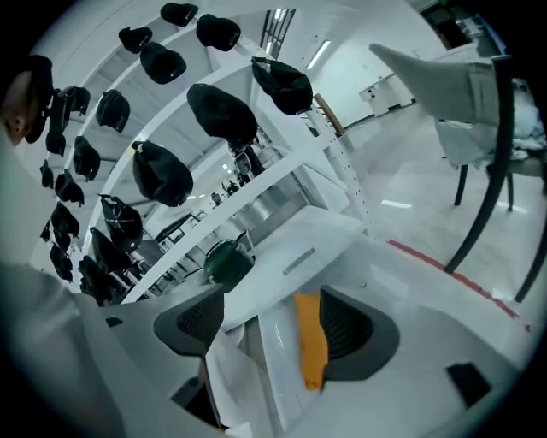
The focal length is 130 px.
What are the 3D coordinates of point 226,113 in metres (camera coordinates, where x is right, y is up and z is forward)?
(-0.111, 0.279, 0.268)

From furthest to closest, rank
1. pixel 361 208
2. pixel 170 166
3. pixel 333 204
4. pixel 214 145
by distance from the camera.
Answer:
pixel 333 204 → pixel 214 145 → pixel 361 208 → pixel 170 166

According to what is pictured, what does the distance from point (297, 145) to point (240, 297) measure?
103.4 cm

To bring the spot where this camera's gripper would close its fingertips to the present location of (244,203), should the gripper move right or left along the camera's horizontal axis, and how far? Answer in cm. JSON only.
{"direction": "left", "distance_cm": 7.7}

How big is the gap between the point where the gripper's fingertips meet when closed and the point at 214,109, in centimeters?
39.0

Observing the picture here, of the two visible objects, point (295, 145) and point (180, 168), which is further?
point (295, 145)

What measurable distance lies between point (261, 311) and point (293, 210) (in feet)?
2.639

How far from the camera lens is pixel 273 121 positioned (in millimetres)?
739

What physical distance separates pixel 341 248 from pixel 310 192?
0.589 m

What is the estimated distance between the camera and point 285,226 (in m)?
1.034

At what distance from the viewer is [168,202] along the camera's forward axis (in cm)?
32.7

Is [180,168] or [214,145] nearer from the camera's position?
[180,168]

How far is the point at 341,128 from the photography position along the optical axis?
2.741m

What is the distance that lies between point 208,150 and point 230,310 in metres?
1.062

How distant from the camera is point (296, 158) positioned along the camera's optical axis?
15.94 inches

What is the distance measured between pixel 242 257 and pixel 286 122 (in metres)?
0.957

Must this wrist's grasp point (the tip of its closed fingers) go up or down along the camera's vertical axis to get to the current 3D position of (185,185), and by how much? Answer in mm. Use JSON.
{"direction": "up", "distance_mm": 163}

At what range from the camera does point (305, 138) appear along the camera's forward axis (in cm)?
80.0

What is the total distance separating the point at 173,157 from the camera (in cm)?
30.6

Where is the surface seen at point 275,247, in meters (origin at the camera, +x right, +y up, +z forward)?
(0.039, -0.184, 0.881)

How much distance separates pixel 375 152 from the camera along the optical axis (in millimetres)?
1123

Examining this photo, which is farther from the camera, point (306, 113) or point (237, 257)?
point (237, 257)

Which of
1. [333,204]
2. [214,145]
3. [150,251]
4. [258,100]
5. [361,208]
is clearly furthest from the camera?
[150,251]

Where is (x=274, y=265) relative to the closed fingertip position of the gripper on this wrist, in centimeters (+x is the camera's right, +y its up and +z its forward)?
(3.5, -20.6, 62.1)

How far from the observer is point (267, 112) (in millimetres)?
717

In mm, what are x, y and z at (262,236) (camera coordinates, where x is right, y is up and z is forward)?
(-62, -134, 1108)

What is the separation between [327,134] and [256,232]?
873 mm
